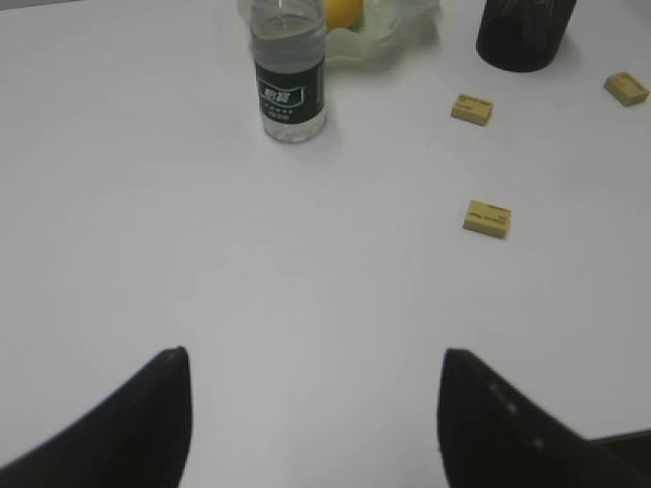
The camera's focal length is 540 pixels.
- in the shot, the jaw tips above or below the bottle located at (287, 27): below
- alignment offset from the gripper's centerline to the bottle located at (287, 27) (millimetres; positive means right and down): [-15, -80]
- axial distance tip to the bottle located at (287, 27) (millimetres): 332
